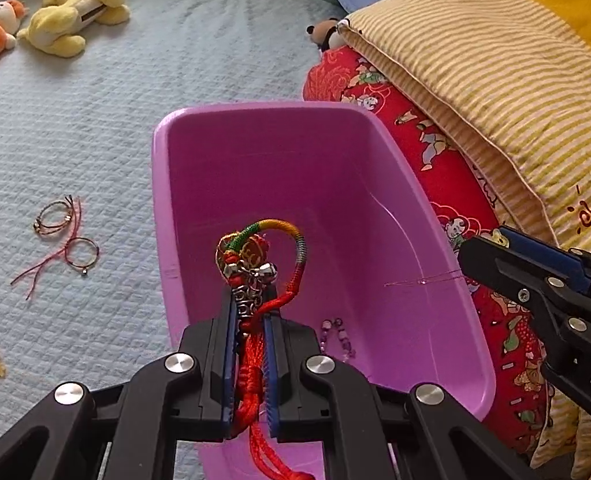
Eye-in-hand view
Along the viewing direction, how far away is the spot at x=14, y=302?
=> 34.1 centimeters.
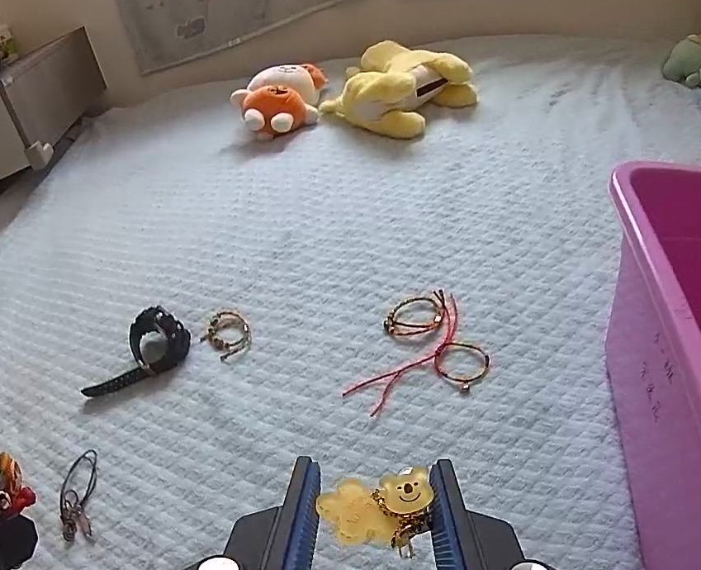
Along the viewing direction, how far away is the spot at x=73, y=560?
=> 35.3 centimeters.
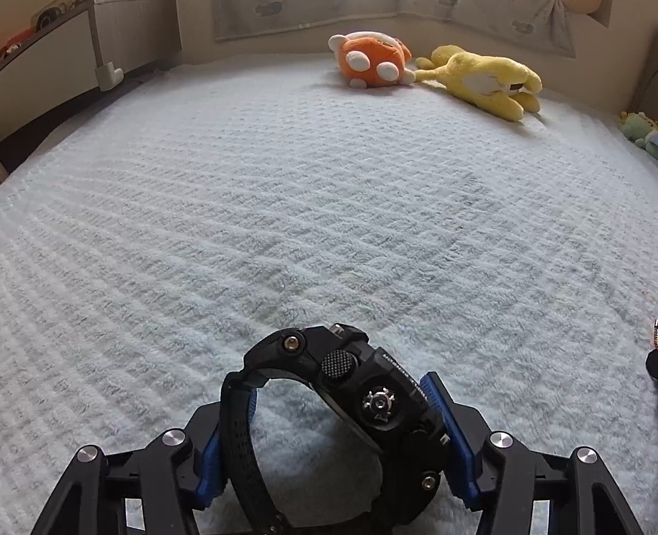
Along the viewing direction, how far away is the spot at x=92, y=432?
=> 10.2 centimeters.
